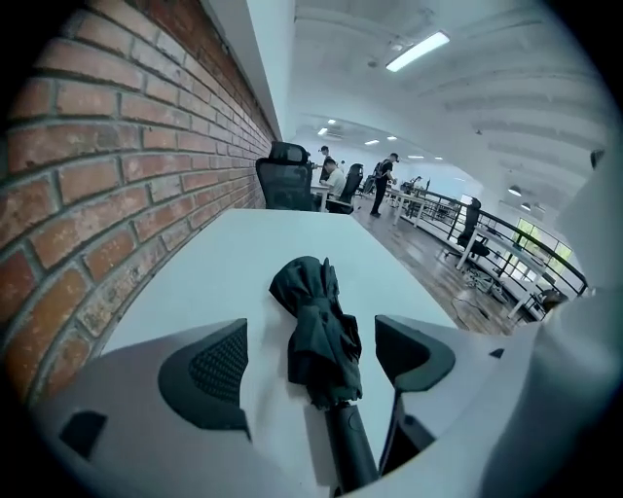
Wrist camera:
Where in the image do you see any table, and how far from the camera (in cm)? (224, 263), 30.0 cm
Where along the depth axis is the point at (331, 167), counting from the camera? 217.5 cm
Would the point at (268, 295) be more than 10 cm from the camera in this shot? yes
